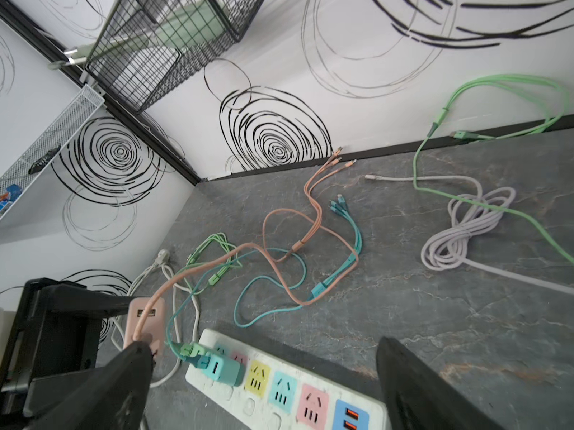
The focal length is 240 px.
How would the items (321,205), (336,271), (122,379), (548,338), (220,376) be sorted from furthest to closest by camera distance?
(321,205) > (336,271) > (220,376) > (548,338) > (122,379)

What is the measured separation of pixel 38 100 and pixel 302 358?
0.86 metres

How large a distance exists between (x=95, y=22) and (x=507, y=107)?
791 millimetres

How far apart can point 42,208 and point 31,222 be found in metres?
0.04

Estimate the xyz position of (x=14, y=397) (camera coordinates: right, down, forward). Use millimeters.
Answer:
(-193, 122, 152)

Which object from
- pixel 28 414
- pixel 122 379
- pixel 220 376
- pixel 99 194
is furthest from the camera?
pixel 99 194

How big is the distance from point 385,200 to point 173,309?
477mm

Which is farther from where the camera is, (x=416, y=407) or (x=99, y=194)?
(x=99, y=194)

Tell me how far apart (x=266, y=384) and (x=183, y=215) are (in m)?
0.60

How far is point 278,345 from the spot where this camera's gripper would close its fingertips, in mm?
300

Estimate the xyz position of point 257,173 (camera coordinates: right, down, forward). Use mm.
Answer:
(-90, -115, 708)

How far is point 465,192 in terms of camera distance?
0.34 metres

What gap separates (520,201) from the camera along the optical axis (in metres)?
0.30

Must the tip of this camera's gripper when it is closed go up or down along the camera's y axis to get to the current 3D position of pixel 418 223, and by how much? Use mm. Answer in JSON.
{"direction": "up", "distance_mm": 39}

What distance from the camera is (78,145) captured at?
2.102 ft

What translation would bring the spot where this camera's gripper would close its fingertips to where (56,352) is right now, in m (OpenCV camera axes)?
(-0.177, 0.055, 0.083)

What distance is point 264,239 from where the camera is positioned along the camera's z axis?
1.647 feet

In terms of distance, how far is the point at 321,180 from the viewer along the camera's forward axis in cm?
50.5

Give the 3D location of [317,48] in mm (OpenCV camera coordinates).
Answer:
(47, -253, 396)

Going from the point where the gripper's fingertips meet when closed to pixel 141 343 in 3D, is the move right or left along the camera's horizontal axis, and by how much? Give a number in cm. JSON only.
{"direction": "left", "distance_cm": 4.3}

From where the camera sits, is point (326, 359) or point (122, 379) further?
point (326, 359)

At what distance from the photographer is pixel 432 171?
385 millimetres

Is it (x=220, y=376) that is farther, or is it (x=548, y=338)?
(x=220, y=376)

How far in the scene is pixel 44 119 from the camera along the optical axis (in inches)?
22.92

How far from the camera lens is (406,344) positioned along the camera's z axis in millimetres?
286

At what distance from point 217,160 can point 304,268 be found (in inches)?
20.44

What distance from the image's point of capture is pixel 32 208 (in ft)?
1.86
